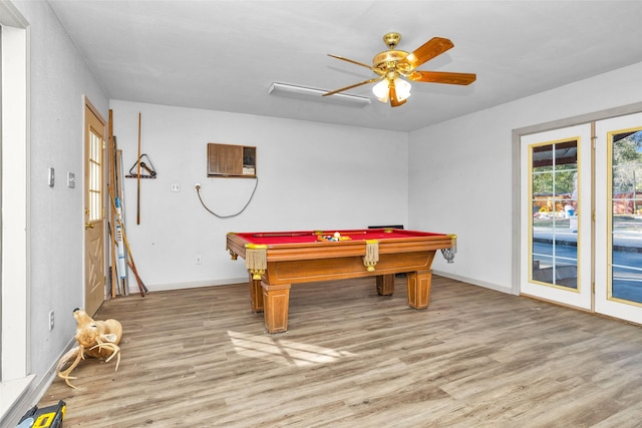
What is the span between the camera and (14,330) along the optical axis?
1.80m

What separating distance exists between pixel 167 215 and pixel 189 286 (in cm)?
102

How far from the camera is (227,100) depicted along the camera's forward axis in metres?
4.20

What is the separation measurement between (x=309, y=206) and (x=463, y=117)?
271 cm

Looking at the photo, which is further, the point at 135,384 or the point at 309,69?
the point at 309,69

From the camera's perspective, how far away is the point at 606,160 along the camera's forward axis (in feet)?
10.8

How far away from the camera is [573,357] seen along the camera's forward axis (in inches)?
94.7

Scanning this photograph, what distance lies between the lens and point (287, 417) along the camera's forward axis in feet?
5.65

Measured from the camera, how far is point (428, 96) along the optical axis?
13.3 feet

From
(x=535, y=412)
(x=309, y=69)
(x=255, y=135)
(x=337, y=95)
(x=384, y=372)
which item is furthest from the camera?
(x=255, y=135)

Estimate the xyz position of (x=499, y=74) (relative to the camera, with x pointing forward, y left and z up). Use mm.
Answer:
(3363, -1835, 1437)

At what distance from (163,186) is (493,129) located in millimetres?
4556

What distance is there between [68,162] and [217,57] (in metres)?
1.51

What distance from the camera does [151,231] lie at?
436 cm

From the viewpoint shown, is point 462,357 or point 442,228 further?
point 442,228

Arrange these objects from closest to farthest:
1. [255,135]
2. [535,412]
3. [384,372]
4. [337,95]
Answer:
[535,412]
[384,372]
[337,95]
[255,135]

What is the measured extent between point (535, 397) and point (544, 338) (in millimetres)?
1066

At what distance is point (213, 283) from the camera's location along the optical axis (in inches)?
183

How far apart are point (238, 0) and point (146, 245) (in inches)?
132

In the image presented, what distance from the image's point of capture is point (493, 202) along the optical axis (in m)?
4.48

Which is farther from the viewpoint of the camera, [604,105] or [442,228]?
[442,228]

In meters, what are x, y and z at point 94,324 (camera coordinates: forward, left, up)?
(2.27, 1.57, -0.77)

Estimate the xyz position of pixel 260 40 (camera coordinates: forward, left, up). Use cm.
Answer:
(267, 50, 142)
